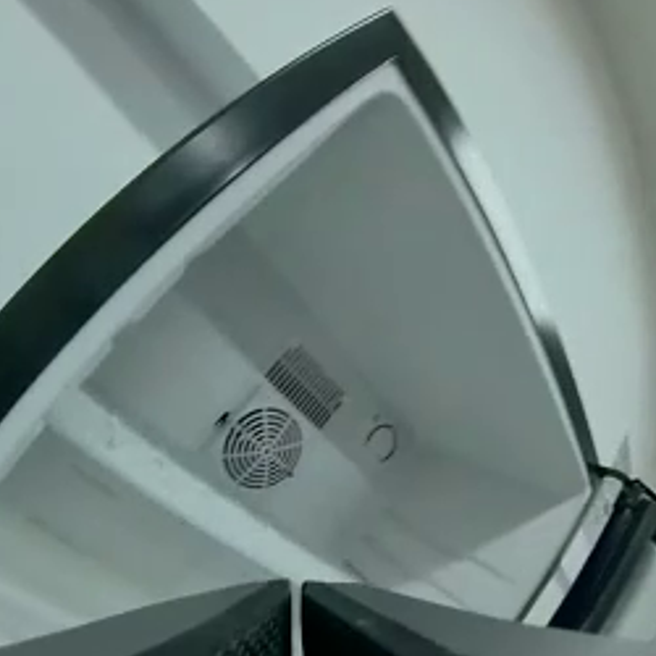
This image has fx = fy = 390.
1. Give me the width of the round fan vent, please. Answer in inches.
roughly 3.0 inches
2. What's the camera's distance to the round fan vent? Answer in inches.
I'd say 14.1 inches.
